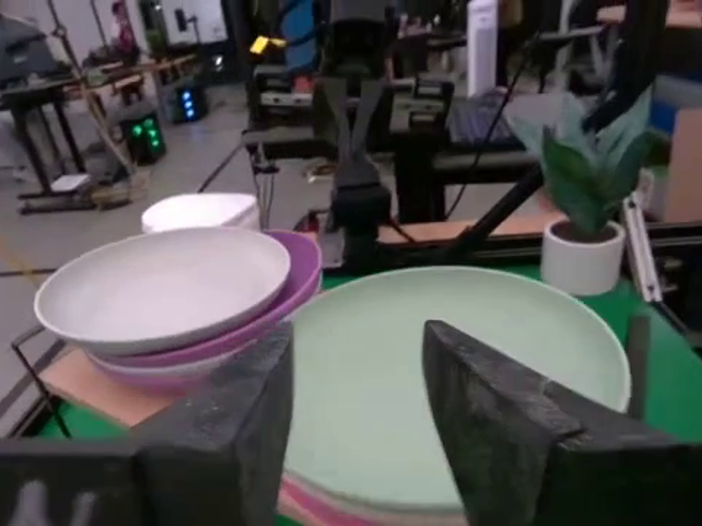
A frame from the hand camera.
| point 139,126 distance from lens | 466.6 cm |
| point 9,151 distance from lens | 424.4 cm |
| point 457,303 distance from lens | 33.6 cm |
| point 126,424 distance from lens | 30.8 cm |
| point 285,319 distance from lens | 31.8 cm |
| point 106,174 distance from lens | 420.0 cm |
